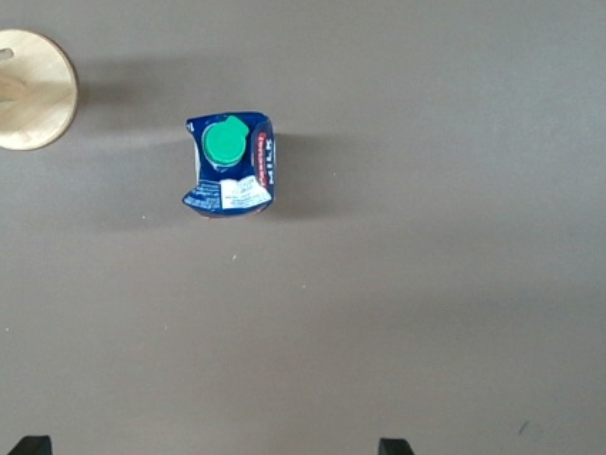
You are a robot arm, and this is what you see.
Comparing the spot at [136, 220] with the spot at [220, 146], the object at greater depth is the spot at [136, 220].
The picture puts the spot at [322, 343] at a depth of 63.1 cm.
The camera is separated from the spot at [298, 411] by 63.7 cm.
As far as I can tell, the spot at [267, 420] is 63.5 cm from the camera.
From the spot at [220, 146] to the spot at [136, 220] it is 23.5 cm.
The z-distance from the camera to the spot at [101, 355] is 61.3 cm.
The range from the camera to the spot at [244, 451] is 63.7 cm.
